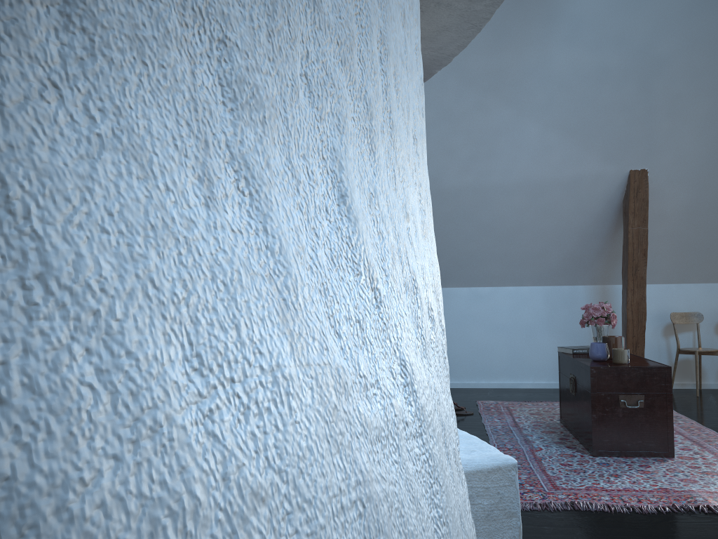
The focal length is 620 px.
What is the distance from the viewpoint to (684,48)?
4.39 metres

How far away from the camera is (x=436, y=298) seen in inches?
19.7

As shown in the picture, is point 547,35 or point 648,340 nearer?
point 547,35

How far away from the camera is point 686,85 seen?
14.9 feet

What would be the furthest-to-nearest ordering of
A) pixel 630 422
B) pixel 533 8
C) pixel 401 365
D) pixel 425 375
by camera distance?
pixel 533 8 > pixel 630 422 > pixel 425 375 > pixel 401 365

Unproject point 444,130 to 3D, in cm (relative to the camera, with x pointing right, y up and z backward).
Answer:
(68, 110, -494)

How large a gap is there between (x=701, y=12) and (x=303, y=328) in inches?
196

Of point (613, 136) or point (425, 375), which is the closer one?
point (425, 375)

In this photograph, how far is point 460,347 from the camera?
590 centimetres

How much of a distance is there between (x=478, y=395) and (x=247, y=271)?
5.48 m

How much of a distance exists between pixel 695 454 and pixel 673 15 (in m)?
2.90

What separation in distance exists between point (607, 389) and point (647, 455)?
0.40 m

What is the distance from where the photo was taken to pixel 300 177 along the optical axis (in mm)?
259

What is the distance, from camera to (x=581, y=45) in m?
4.44

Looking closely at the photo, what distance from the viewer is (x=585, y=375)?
3540 millimetres

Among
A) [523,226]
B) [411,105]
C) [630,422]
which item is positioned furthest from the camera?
[523,226]

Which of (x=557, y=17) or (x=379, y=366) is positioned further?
(x=557, y=17)

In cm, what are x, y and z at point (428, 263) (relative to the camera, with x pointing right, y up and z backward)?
(6, 0, -49)

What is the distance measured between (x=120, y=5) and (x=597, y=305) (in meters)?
4.22

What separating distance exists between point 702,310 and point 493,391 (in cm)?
203

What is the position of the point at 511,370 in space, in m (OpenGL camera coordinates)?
(1.43, -0.95, -5.84)

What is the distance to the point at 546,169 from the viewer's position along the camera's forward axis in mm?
5071

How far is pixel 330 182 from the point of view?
297 mm
